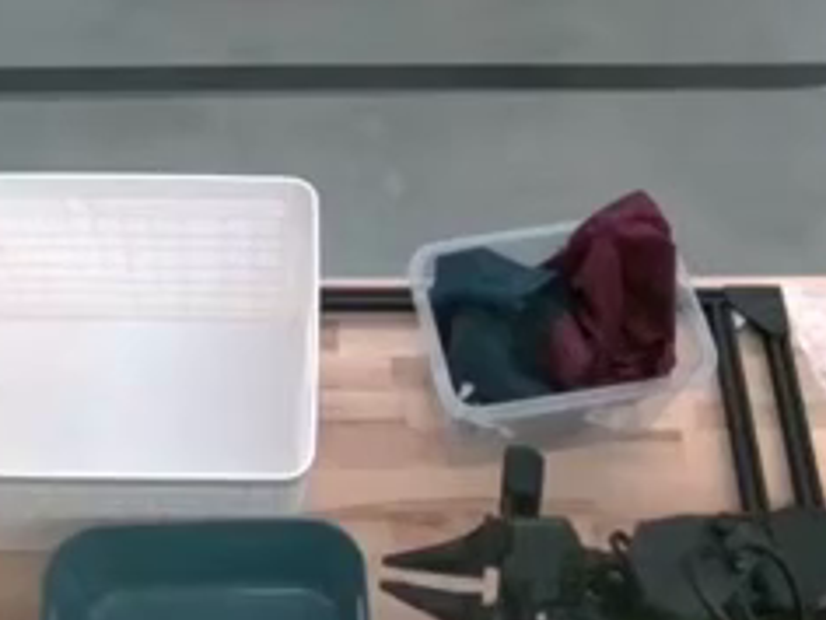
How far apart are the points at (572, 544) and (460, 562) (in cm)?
8.8
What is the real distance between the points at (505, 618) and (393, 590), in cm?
7.7
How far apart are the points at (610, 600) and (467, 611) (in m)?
0.09
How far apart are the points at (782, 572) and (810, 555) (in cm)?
2.0
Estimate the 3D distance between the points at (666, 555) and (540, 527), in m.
0.08
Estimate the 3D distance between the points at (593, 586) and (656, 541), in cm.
7.8
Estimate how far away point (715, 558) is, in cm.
63.8
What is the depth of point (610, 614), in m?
0.71
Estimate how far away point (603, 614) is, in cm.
70.5
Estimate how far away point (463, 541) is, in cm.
75.0
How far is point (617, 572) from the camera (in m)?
0.72
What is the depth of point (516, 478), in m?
0.75
